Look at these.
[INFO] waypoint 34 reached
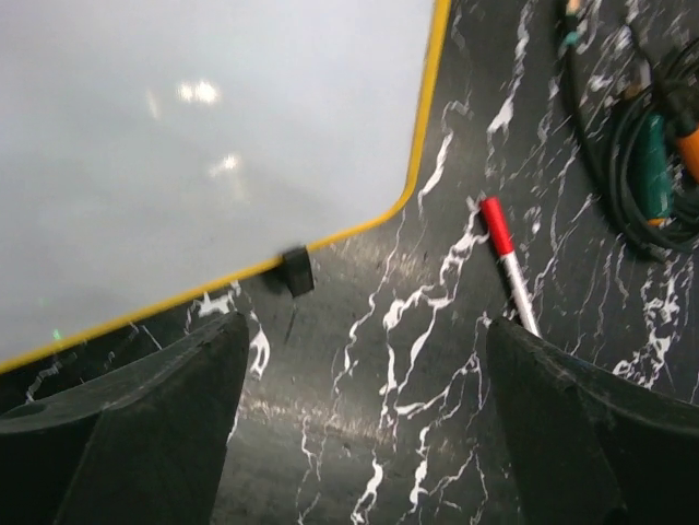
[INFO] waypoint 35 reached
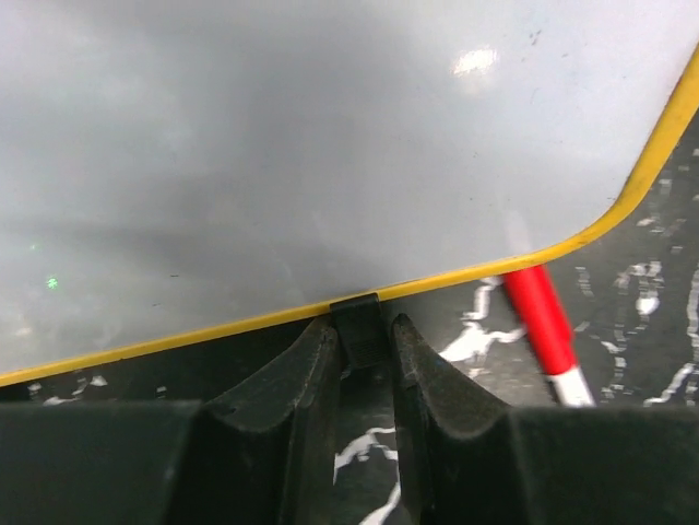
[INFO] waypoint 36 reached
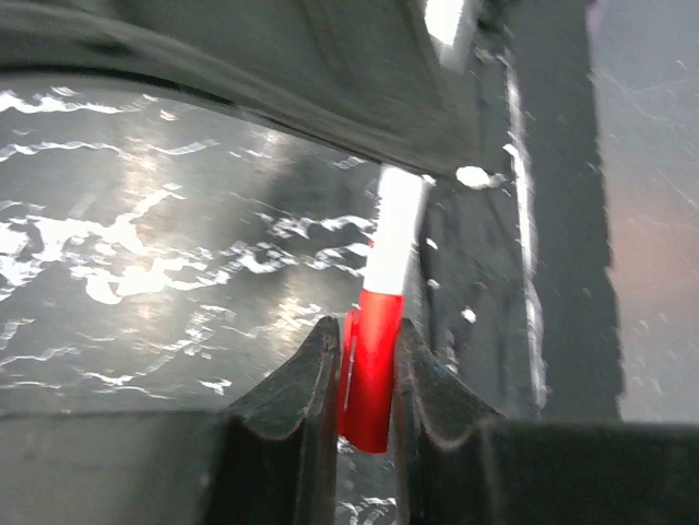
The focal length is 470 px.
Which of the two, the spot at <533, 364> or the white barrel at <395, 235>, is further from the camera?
spot at <533, 364>
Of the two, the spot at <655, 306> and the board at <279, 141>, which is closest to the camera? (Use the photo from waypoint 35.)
board at <279, 141>
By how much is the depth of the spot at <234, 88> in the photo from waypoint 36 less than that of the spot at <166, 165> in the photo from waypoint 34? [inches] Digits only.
3.1
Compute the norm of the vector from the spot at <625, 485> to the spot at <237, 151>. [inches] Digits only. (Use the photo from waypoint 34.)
6.4
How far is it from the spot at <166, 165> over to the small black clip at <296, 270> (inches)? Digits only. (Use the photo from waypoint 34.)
3.7
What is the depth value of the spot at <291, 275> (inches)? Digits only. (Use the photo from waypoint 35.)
4.8
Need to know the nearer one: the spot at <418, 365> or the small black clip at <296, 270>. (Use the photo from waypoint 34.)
small black clip at <296, 270>
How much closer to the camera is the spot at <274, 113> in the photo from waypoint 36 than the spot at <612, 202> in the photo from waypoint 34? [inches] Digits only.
10.1
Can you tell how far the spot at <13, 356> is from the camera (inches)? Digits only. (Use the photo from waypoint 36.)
12.5
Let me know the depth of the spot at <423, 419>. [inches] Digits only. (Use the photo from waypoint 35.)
2.8
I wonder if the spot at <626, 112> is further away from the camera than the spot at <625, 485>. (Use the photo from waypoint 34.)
Yes
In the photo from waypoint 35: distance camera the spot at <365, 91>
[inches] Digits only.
3.4
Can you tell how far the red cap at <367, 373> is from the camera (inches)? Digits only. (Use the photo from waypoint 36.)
4.6
